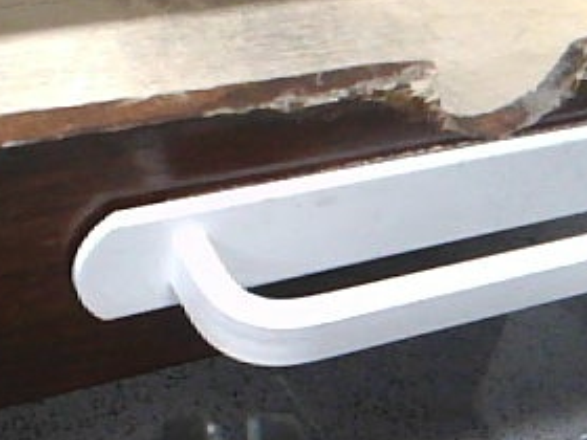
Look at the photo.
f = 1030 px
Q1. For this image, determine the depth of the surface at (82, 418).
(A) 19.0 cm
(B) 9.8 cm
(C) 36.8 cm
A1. (C)

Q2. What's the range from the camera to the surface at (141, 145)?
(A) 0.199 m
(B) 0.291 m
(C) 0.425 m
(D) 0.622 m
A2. (A)

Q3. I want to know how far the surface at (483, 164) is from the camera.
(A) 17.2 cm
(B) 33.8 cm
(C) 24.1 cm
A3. (C)

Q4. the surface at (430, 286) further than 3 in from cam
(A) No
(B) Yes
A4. (B)

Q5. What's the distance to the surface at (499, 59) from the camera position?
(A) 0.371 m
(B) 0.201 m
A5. (A)

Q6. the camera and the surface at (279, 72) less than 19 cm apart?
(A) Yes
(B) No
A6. (B)

